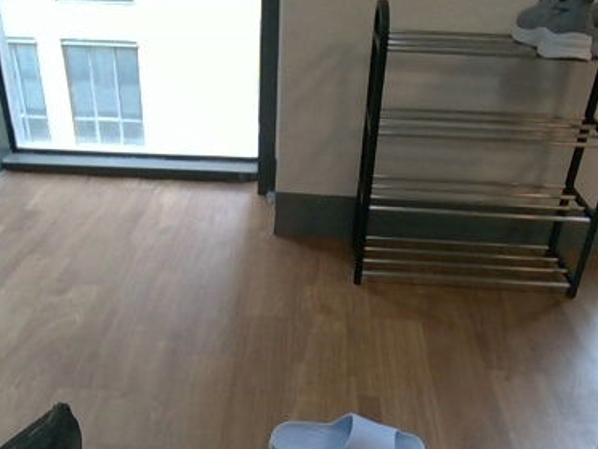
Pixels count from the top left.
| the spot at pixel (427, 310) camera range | 4 feet |
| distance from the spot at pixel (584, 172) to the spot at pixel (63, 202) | 4 feet |
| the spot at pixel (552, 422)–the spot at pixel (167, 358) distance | 2 feet |
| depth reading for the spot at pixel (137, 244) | 4 feet |
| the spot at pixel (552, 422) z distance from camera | 3 feet |
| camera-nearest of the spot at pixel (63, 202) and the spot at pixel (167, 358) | the spot at pixel (167, 358) |
